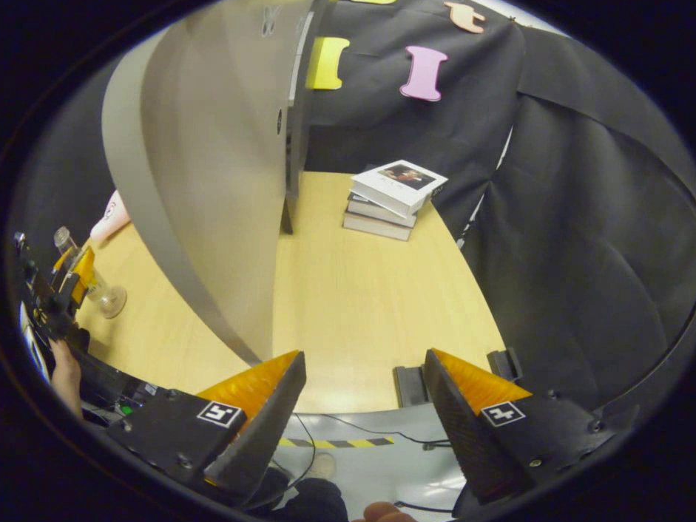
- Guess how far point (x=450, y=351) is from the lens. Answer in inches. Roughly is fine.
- 15 inches
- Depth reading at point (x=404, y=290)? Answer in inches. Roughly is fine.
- 18 inches
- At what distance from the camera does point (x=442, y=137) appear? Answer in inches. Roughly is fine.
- 31 inches
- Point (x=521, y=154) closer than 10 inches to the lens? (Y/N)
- N
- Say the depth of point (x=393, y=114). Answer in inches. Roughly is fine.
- 28 inches
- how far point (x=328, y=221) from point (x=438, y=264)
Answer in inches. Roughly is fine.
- 11 inches
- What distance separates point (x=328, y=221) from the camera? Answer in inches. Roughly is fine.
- 23 inches
